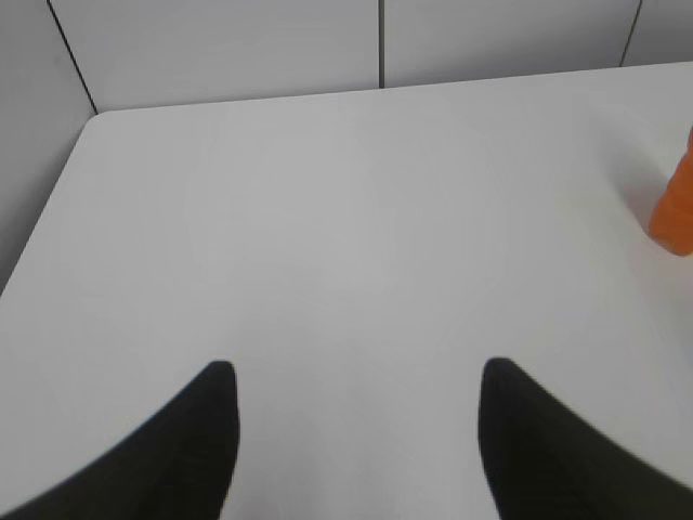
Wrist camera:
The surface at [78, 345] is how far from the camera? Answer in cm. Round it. I'd estimate 44 centimeters.
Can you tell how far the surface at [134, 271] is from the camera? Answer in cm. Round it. Close to 50 centimeters.
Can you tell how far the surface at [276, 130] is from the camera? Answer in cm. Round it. Its depth is about 67 centimeters.
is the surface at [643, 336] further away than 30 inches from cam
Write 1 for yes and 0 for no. 0
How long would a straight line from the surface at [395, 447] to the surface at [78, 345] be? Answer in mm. I get 269 millimeters.
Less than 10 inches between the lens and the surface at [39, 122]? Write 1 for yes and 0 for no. 0
